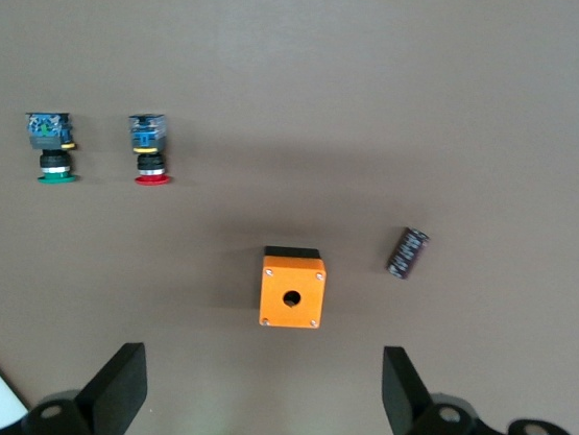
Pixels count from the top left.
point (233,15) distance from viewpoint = 430 mm
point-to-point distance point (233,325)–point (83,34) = 398 mm
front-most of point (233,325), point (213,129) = Point (213,129)
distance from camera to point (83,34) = 431 mm
